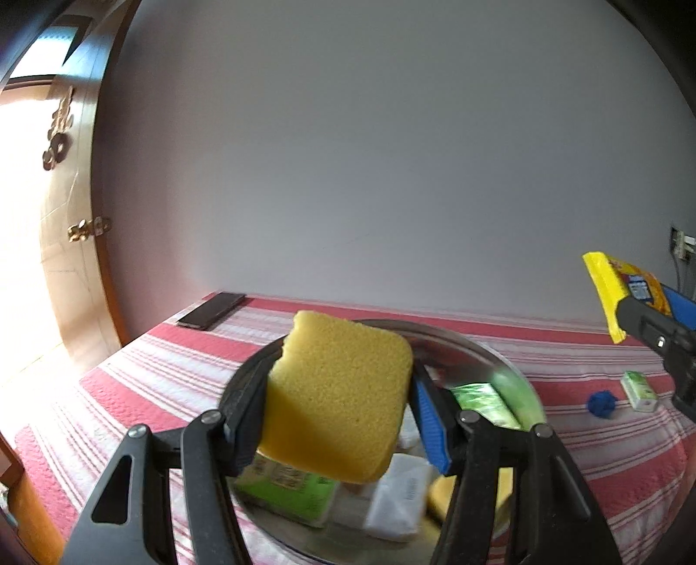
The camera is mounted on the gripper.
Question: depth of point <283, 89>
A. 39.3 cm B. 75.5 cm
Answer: A

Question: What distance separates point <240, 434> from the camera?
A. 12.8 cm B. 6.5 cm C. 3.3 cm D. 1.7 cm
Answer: B

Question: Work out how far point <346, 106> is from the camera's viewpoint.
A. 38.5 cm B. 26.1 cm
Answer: A

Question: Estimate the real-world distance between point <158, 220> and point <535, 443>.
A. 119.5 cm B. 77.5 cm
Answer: B

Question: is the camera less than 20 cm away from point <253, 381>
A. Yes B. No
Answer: A

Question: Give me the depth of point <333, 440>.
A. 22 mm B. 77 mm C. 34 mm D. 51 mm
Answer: B

